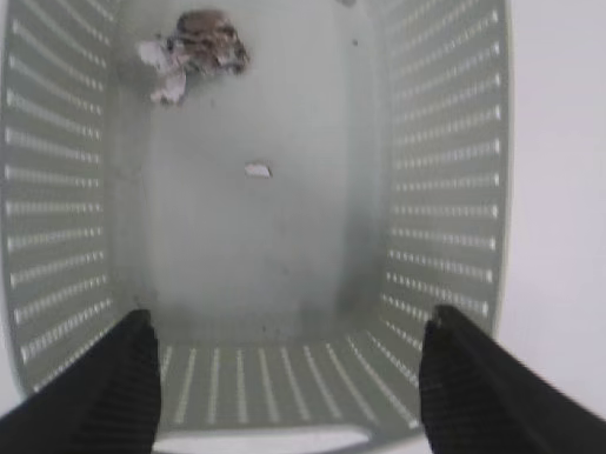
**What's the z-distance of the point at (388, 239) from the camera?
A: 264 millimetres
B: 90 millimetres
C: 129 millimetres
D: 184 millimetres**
A

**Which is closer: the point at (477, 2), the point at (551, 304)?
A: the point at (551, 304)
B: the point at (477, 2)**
B

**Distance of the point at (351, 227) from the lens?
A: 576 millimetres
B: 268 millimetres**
B

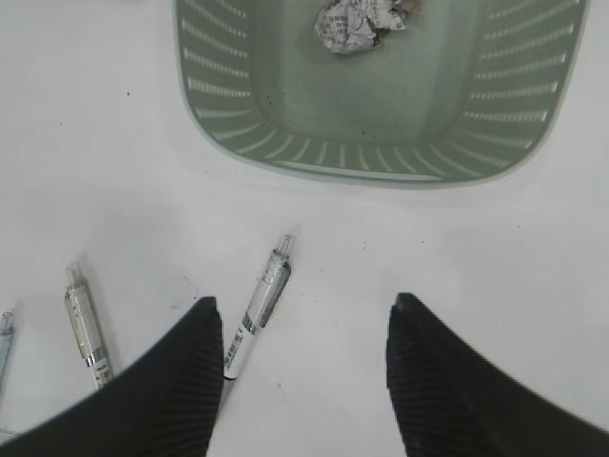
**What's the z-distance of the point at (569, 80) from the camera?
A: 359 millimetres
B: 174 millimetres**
B

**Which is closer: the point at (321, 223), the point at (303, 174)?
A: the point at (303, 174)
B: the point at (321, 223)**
A

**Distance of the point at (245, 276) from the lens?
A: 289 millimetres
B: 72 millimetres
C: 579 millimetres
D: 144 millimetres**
A

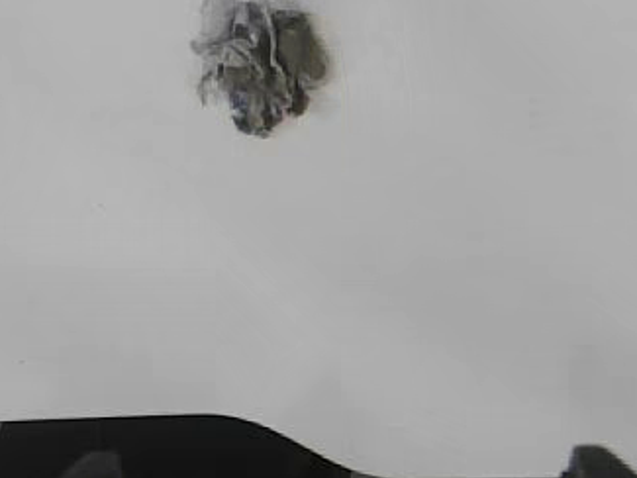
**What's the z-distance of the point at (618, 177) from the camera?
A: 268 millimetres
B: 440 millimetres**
A

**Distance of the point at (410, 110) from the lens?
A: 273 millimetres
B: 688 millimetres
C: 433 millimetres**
A

